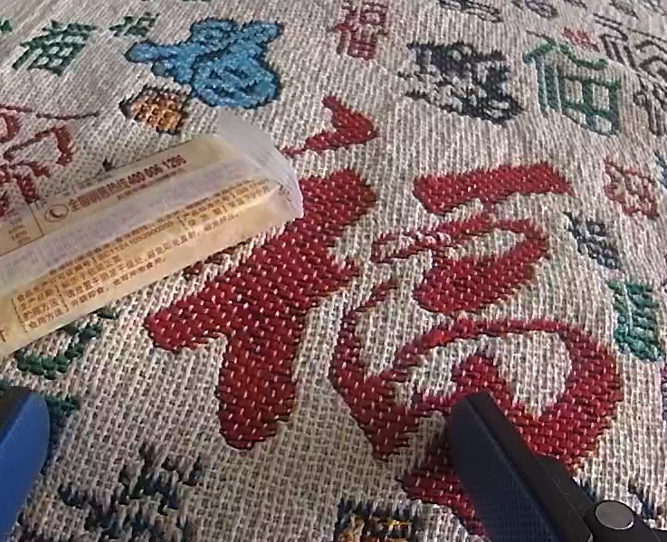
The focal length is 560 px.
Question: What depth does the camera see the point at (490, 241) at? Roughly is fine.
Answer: About 6 in

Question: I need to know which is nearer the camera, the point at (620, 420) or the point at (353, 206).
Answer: The point at (620, 420)

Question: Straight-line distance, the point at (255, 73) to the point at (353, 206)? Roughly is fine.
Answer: About 3 in

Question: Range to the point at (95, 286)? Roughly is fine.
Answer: About 4 in

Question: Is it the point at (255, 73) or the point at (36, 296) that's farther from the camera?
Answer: The point at (255, 73)

